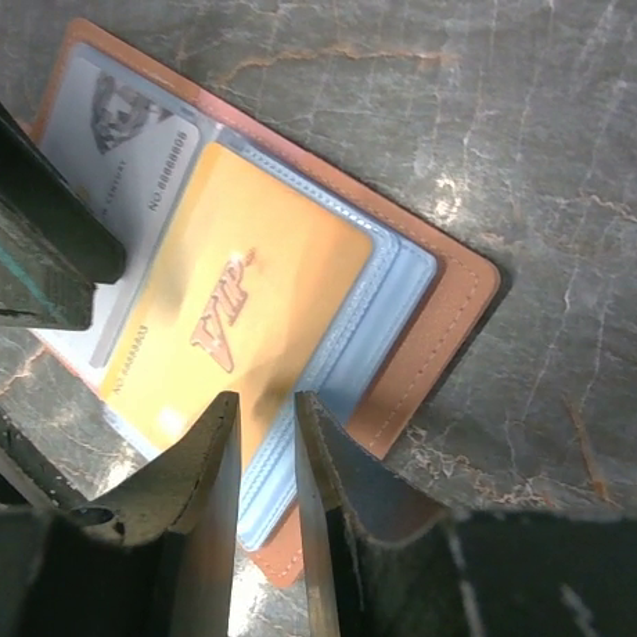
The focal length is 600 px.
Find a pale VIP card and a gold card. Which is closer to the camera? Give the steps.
Pale VIP card: pixel (118, 144), depth ~ 18.8 cm
Gold card: pixel (261, 256), depth ~ 15.6 cm
Comparison: 15.6 < 18.8
Answer: gold card
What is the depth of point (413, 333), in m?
0.143
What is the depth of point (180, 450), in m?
0.102
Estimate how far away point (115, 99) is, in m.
0.190
